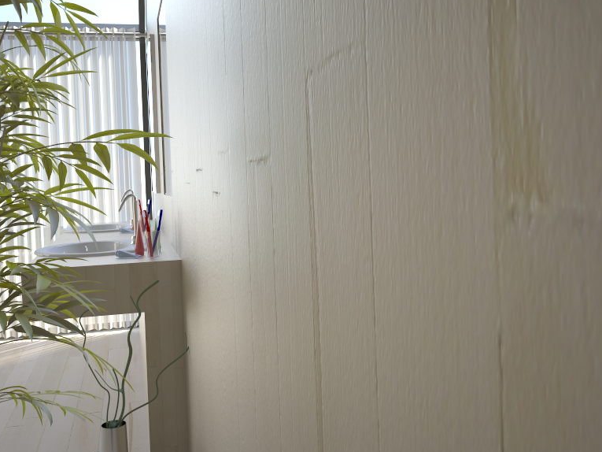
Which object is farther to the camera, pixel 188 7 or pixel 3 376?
pixel 3 376

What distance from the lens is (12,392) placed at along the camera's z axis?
4.67 feet

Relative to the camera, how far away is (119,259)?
2565 millimetres

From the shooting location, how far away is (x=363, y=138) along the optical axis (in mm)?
528

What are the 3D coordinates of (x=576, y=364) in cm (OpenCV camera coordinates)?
(11, 6, 29)

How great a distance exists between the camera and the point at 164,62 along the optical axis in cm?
299

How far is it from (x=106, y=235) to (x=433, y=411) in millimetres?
3376

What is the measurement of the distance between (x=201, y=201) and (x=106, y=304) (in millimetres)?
906

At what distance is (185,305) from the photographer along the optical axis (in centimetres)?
240

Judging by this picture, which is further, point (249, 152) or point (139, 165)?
point (139, 165)

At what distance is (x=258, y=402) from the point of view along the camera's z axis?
1052 millimetres

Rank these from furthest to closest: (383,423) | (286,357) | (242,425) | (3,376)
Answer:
(3,376)
(242,425)
(286,357)
(383,423)

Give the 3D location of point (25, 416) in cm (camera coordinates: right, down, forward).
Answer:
(-125, 87, 324)

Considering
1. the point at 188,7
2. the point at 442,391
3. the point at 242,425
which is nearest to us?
the point at 442,391

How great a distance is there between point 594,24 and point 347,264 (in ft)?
1.15

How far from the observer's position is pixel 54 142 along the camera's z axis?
4.71 metres

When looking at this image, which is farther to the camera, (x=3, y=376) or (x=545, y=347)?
(x=3, y=376)

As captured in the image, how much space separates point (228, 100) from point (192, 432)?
1.47m

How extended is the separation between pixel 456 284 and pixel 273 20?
0.52 meters

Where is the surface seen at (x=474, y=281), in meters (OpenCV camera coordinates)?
(0.09, 0.03, 0.37)

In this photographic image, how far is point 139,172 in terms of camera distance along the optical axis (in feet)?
15.9

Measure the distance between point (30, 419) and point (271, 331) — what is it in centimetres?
267

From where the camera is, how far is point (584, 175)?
0.90ft
